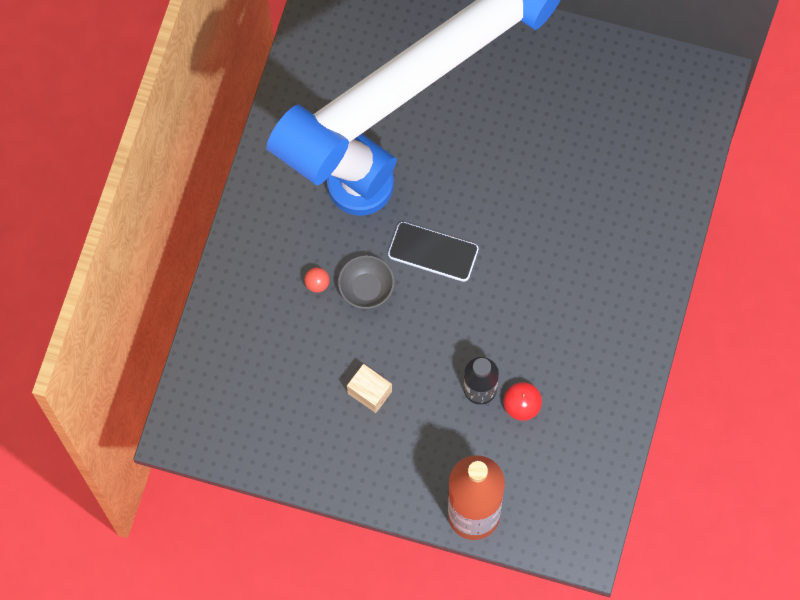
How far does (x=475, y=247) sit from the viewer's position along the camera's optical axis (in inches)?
157.90

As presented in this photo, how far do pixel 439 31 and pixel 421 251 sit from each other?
470mm

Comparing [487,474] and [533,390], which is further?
[533,390]

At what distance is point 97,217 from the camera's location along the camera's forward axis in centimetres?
368.7

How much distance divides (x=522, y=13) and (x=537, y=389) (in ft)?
2.093

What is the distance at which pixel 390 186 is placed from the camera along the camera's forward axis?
158.26 inches

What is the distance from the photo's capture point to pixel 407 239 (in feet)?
13.178

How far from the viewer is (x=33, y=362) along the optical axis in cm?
472.4

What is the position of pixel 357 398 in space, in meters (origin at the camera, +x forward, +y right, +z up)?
(3.924, -0.072, -0.168)

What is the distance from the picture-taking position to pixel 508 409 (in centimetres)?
388.6

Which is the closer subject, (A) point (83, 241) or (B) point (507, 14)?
(B) point (507, 14)

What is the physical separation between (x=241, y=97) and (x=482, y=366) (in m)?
0.991

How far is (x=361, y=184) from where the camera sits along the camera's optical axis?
12.849 ft

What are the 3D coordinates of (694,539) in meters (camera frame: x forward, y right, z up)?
(4.596, 0.587, -0.478)

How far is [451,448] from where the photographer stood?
12.825ft

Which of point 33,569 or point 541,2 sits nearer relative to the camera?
point 541,2

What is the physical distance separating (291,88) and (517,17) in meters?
0.545
